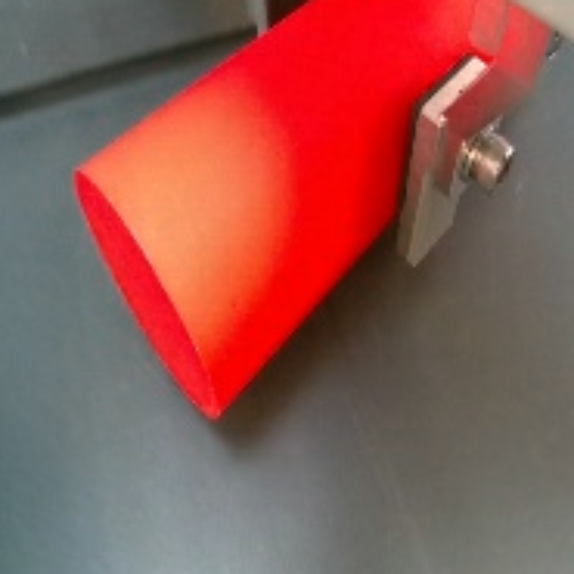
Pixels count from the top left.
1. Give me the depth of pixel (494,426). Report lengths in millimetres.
126 millimetres.
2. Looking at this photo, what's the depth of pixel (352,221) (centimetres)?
12.3 centimetres.
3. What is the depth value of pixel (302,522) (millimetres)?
118 millimetres.
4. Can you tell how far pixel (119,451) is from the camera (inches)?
5.0 inches.
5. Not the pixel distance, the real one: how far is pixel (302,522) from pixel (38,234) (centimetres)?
10.9 centimetres.
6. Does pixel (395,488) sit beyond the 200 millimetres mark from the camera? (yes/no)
No.
